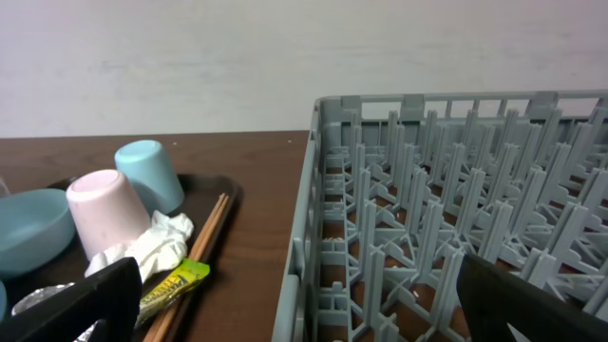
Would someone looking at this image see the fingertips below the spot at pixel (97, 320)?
No.
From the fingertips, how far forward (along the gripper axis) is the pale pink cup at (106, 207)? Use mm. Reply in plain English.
Along the gripper's pointing direction, the pale pink cup at (106, 207) lies ahead of the fingertips by 191mm.
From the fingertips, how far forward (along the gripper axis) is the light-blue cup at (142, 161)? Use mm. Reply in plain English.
Along the gripper's pointing direction, the light-blue cup at (142, 161) lies ahead of the fingertips by 264mm.
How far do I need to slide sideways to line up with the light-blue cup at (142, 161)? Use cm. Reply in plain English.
To line the gripper up with the light-blue cup at (142, 161), it needs to move 19.0cm left.
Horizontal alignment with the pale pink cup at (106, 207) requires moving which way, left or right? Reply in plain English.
With respect to the fingers, the pale pink cup at (106, 207) is located on the left.
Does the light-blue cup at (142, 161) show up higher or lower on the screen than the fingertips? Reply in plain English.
In the picture, the light-blue cup at (142, 161) appears higher than the fingertips.
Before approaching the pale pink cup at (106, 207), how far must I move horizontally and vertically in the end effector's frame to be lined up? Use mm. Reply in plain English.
In the tool frame, pointing the fingers straight at the pale pink cup at (106, 207) calls for a shift of 197mm left and 91mm down.
